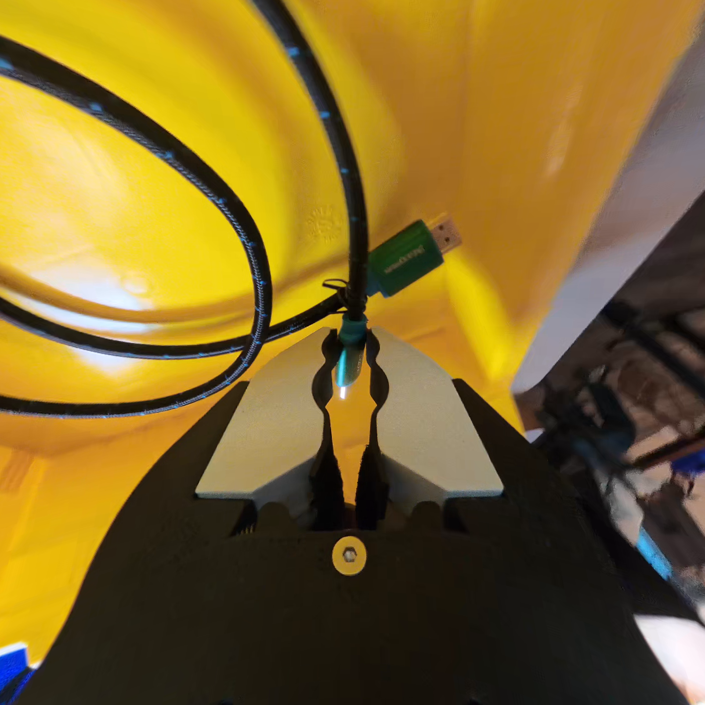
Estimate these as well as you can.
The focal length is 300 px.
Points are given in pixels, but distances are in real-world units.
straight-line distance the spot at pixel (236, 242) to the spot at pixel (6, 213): 6 cm
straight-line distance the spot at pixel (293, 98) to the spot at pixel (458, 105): 5 cm
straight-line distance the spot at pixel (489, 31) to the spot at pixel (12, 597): 30 cm
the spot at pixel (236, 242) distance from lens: 11 cm
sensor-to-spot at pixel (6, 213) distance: 9 cm
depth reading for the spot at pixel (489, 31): 8 cm
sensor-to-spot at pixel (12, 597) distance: 14 cm
